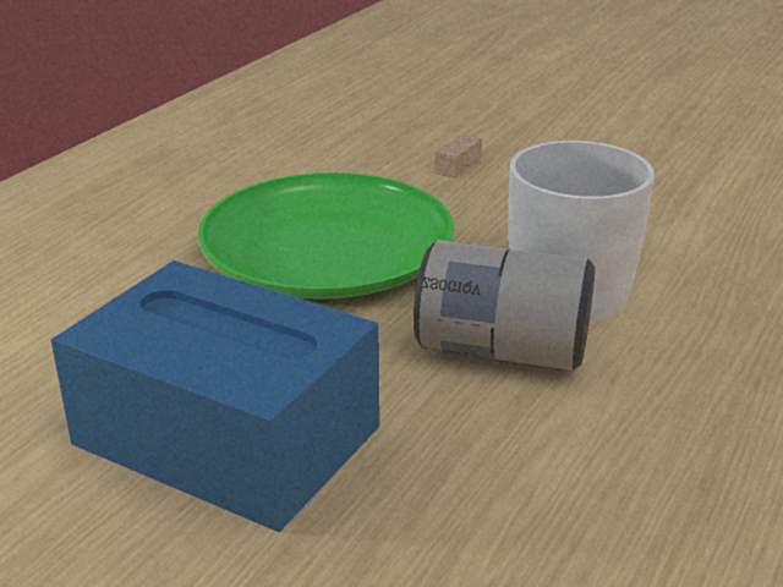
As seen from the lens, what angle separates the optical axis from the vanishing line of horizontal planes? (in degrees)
31
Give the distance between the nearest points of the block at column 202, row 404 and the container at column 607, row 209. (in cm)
16.7
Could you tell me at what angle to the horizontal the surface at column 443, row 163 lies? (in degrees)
90
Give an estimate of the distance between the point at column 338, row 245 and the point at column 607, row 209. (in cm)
23.9
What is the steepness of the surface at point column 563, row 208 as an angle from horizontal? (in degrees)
90
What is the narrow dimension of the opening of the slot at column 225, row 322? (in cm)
2.7
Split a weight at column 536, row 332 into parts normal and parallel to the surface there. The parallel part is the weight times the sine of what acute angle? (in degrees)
83
